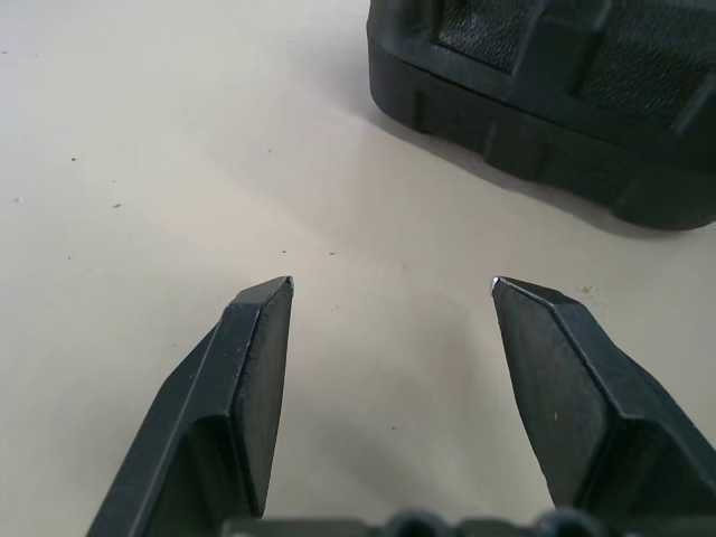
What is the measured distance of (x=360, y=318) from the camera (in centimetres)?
11.8

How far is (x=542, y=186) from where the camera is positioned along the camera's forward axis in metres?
0.150

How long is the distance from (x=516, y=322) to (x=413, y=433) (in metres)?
0.034

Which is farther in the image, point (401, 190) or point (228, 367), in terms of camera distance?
point (401, 190)

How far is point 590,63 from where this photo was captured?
0.372 feet

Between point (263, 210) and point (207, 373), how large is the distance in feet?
0.276

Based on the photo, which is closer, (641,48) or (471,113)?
(641,48)

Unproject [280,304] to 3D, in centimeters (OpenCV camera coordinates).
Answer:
(-1.6, 0.8, 9.0)

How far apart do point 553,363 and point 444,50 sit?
4.02 inches

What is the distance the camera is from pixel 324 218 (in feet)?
0.460

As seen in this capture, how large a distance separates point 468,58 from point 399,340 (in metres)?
0.086

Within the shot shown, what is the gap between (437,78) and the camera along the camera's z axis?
0.137 m

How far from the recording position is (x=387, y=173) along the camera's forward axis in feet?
0.503

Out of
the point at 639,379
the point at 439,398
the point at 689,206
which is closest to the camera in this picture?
the point at 639,379

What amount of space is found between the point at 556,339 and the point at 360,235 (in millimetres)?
75

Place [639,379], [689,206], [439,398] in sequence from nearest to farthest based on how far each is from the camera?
[639,379] → [439,398] → [689,206]

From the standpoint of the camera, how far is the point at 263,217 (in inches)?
5.49

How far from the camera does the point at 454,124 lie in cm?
14.7

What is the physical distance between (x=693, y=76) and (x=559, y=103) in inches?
1.18

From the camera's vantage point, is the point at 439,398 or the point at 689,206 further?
the point at 689,206

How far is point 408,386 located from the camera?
0.106 m

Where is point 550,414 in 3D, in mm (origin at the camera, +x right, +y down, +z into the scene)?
(32, 25, 73)

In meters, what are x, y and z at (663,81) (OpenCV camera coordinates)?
(0.077, -0.047, 0.110)
